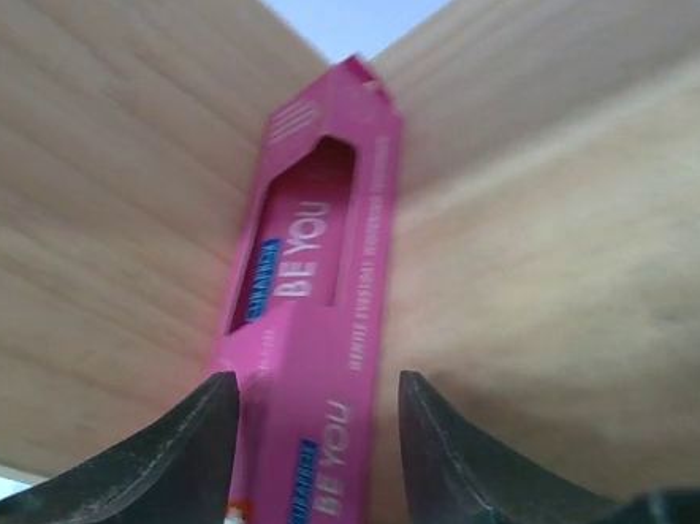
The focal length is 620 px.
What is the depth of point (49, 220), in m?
0.160
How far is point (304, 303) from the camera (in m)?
0.167
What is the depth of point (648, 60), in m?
0.156
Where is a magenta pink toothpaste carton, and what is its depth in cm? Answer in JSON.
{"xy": [303, 314], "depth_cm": 16.4}
